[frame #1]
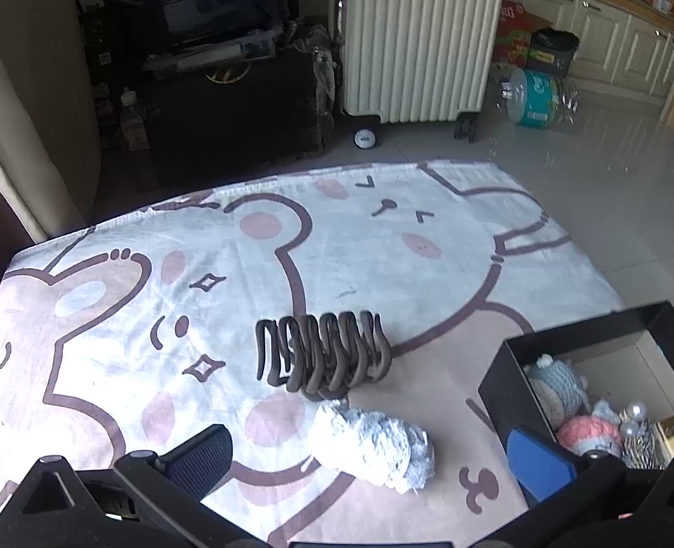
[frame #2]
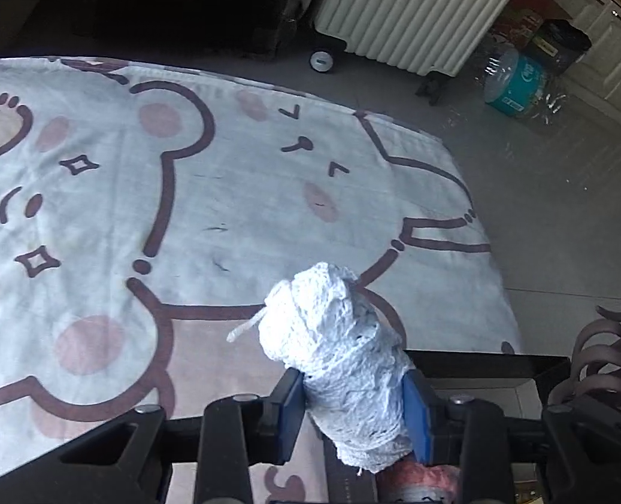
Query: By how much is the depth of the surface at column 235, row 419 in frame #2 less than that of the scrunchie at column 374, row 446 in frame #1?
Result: 15.1 cm
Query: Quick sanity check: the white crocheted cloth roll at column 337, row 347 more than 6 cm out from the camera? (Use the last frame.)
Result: yes
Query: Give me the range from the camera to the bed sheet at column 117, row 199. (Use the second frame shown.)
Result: approximately 34.1 cm
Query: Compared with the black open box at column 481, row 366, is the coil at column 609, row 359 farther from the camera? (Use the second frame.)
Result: no
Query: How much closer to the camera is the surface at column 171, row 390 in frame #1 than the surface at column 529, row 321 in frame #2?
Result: 37.1 cm
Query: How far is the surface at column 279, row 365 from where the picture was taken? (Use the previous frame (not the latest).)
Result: approximately 28.0 cm
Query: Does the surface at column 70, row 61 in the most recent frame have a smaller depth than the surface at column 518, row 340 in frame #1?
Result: no
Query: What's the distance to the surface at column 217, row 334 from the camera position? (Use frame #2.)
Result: approximately 30.6 cm
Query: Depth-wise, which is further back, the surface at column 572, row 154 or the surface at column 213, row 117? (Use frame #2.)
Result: the surface at column 572, row 154
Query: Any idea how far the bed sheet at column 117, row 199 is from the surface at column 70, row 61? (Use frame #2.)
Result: approximately 20.3 cm
